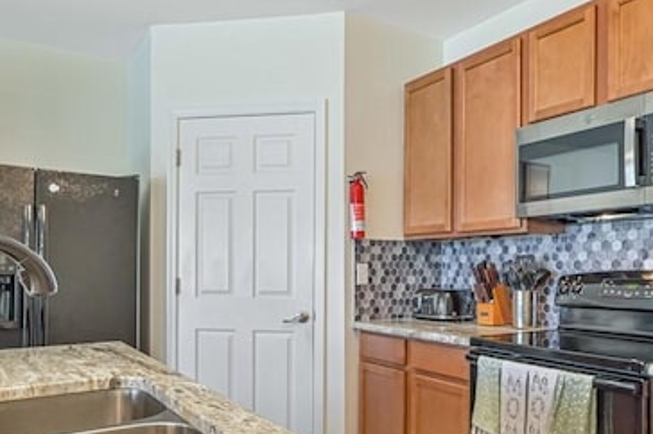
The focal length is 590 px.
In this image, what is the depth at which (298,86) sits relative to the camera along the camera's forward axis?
3.36 metres

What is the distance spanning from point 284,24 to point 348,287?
1.51 m

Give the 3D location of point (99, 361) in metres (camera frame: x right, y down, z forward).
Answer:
(-0.71, 0.46, 1.88)

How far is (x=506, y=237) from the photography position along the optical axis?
10.1ft

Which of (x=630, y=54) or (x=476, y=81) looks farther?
(x=476, y=81)

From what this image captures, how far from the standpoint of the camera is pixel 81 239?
10.7 ft

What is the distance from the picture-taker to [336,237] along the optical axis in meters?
3.21

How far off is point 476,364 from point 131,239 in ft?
6.80

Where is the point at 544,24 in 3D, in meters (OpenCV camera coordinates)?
(0.95, -0.82, 2.57)

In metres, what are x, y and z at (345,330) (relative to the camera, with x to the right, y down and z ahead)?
(0.11, 0.62, 3.13)

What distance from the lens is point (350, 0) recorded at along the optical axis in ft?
10.5

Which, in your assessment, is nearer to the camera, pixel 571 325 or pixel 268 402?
pixel 571 325

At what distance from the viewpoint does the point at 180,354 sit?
131 inches

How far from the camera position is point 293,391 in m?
3.17

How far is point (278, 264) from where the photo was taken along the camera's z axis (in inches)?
129

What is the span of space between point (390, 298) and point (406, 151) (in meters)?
0.85

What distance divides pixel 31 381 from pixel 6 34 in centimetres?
290

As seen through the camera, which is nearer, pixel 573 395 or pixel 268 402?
pixel 573 395

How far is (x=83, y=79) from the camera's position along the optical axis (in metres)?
4.06

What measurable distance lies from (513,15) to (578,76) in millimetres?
932

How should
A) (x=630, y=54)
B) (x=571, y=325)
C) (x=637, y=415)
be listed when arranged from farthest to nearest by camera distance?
(x=571, y=325) > (x=630, y=54) > (x=637, y=415)

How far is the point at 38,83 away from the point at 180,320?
1.79 meters

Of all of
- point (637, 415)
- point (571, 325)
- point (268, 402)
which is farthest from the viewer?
point (268, 402)
